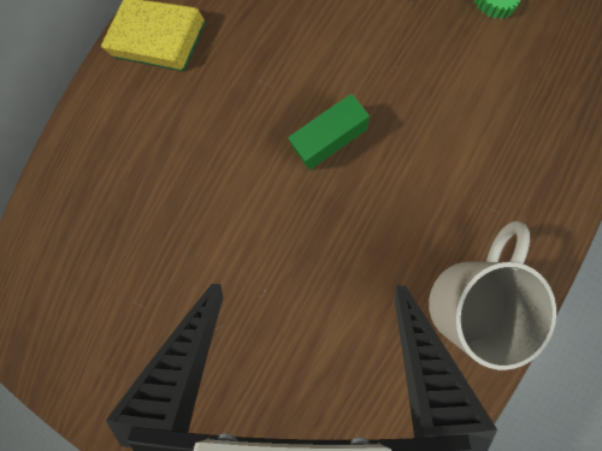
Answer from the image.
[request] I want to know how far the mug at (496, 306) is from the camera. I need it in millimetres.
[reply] I'd say 378 mm.
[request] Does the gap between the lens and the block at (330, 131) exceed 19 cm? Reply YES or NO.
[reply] YES
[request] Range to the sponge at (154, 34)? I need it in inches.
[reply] Estimated at 15.9 in.
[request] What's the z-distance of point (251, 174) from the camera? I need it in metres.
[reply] Estimated at 0.414 m.
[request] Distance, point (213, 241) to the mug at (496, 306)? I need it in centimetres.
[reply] That's roughly 26.7 cm.
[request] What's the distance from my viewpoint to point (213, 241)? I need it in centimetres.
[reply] Maybe 41.3 cm.
